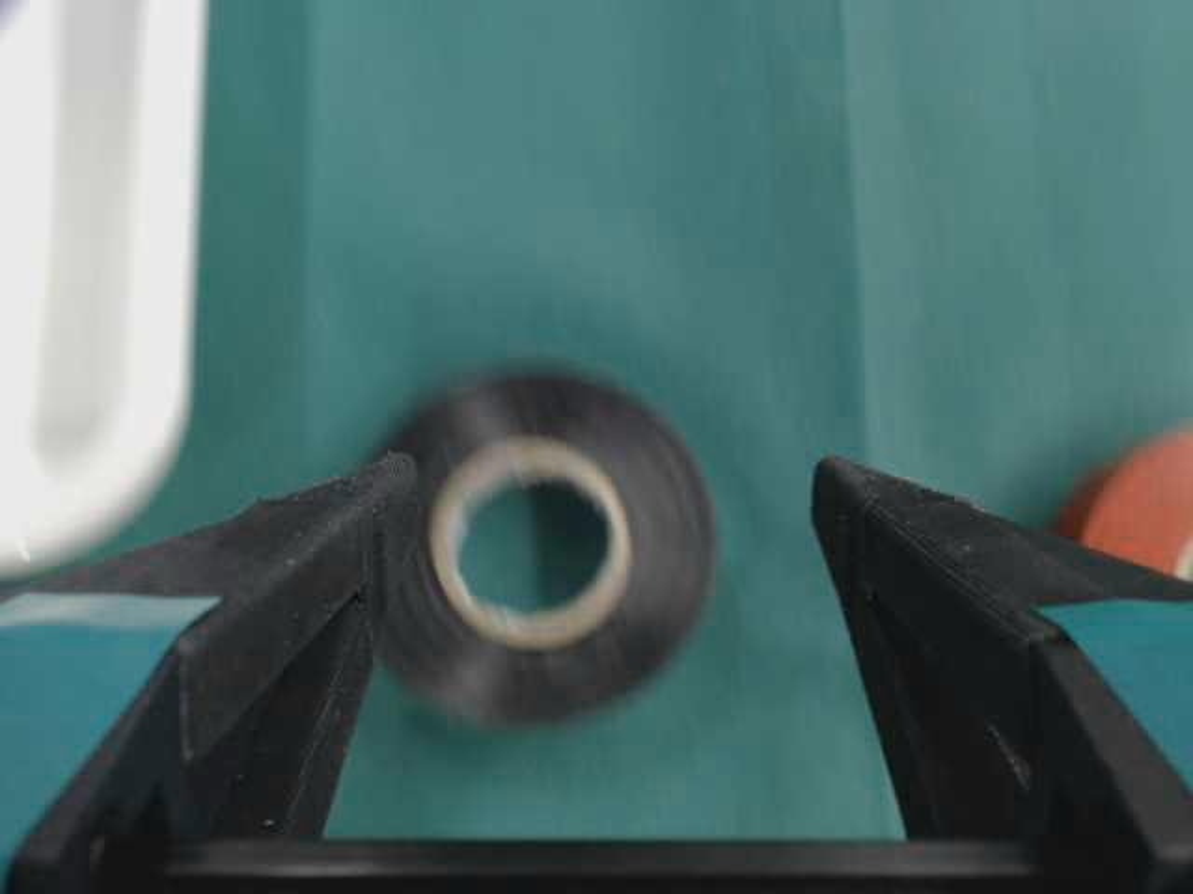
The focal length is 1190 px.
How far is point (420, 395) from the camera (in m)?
0.24
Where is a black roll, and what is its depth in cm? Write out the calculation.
Pixel: (494, 665)
Edge pixels: (532, 719), (566, 374)
Span in pixels = √((566 - 532)² + (719 - 374)²) = 347 px
Real span ≈ 6.4 cm
Depth = focal length × real span / span in pixels = 1190 × 6.4 / 347 = 21.9 cm
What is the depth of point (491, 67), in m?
0.26
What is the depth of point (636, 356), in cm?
24.6
